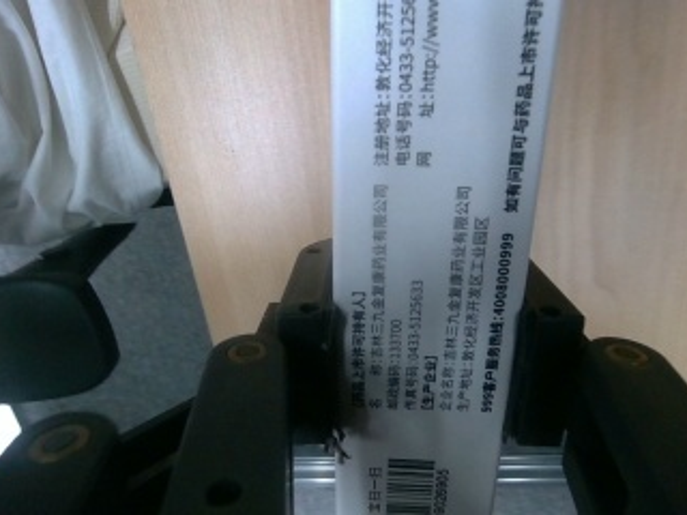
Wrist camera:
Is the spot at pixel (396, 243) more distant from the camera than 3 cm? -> yes
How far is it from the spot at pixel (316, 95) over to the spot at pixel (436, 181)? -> The actual distance between the spot at pixel (316, 95) and the spot at pixel (436, 181) is close to 19.7 cm.
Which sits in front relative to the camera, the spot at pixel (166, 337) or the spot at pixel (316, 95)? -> Of the spot at pixel (166, 337) and the spot at pixel (316, 95), the lower depth value goes to the spot at pixel (316, 95).
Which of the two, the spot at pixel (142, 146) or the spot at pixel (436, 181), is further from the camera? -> Out of the spot at pixel (142, 146) and the spot at pixel (436, 181), the one further from the camera is the spot at pixel (142, 146).
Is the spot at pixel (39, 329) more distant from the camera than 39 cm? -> no
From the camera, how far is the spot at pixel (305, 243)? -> The picture puts the spot at pixel (305, 243) at a depth of 28.1 cm.
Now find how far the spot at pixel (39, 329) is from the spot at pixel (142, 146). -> The spot at pixel (142, 146) and the spot at pixel (39, 329) sit about 13.8 cm from each other.
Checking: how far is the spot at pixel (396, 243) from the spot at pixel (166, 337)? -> The actual distance between the spot at pixel (396, 243) and the spot at pixel (166, 337) is close to 109.0 cm.
